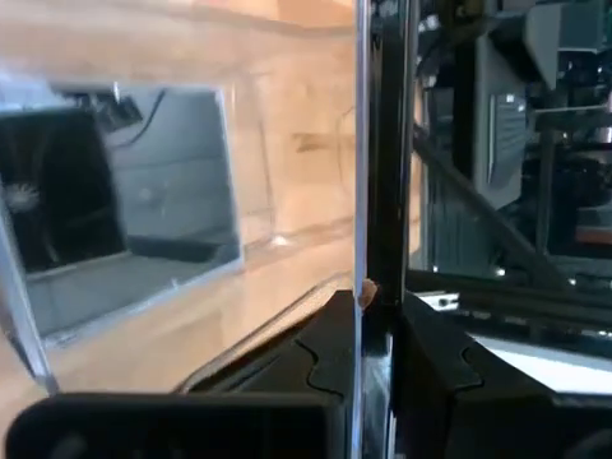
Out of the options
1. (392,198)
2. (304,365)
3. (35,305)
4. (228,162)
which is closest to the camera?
(304,365)

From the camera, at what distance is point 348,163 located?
498 millimetres

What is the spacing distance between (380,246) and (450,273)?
0.487m

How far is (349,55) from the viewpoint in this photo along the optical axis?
480 mm

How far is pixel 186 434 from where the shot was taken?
3.6 centimetres

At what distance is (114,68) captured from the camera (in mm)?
242

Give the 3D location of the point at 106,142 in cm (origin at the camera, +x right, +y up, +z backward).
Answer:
(-11.6, 5.1, -24.1)

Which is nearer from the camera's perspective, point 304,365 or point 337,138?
point 304,365

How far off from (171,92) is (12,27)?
0.093m

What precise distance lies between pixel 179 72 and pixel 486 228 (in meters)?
0.396

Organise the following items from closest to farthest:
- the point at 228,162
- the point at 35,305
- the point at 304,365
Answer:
1. the point at 304,365
2. the point at 35,305
3. the point at 228,162

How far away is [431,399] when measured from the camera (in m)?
0.061

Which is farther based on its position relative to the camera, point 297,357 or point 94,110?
point 94,110

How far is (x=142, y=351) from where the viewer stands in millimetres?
273

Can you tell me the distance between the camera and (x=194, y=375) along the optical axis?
313 mm

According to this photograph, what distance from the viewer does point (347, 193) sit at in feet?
1.654

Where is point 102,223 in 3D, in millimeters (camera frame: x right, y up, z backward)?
(-119, 3, -243)

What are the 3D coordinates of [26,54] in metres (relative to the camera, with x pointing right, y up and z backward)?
(-0.137, 0.086, -0.203)

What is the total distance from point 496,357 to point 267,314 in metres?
0.332

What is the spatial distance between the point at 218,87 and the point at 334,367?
28.8cm

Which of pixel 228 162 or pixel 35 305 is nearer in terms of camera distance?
pixel 35 305

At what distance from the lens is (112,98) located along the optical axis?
0.242 meters

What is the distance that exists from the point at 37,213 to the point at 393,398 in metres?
0.208
